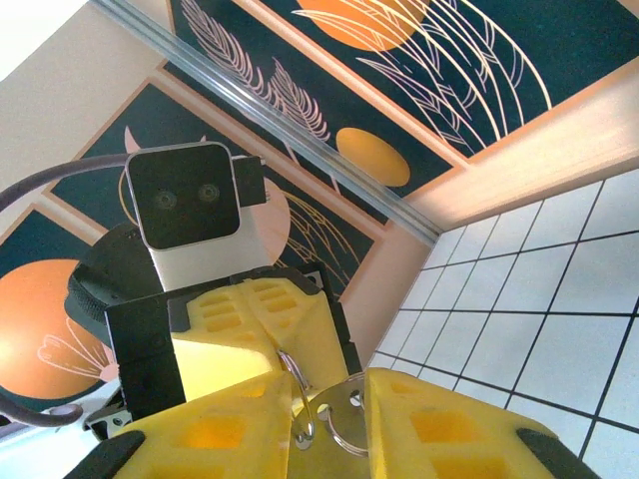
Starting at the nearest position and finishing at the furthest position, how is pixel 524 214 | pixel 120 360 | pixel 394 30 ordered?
pixel 120 360
pixel 394 30
pixel 524 214

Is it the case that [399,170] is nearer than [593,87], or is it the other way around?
[593,87]

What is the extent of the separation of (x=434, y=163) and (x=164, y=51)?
2.047 feet

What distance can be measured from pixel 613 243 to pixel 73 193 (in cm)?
88.9

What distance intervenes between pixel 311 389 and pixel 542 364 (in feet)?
1.319

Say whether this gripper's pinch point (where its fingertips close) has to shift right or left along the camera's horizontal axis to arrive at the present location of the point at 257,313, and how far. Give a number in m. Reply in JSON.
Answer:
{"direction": "left", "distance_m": 0.022}

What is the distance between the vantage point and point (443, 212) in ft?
2.786

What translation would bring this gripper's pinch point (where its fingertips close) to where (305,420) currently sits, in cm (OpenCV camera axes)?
(-0.6, 1.0, 0.6)

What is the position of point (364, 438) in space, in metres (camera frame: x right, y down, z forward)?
(0.012, 0.050, 0.100)

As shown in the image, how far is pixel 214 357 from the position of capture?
0.108m

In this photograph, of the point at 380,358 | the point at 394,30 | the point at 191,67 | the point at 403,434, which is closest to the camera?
the point at 403,434

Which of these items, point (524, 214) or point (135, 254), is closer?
point (135, 254)

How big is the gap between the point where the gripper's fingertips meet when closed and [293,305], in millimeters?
39

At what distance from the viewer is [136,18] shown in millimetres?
835

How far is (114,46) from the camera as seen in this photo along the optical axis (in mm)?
837

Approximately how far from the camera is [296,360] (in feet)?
0.330

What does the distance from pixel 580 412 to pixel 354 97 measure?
0.555 m

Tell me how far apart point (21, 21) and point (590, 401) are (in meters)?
1.193

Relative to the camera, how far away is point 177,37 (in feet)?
2.750

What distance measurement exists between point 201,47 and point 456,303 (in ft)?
2.359

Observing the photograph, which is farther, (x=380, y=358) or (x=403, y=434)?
(x=380, y=358)

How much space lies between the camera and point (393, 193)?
902 mm

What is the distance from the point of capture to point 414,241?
93.4 centimetres

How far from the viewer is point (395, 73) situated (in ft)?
1.922

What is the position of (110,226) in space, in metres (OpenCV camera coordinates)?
(-0.419, -0.035, 0.786)

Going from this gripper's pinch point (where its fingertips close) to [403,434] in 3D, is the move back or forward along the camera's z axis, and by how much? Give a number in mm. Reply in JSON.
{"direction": "back", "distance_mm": 31}

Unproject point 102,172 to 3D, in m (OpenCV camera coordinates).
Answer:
(-0.442, -0.146, 0.797)
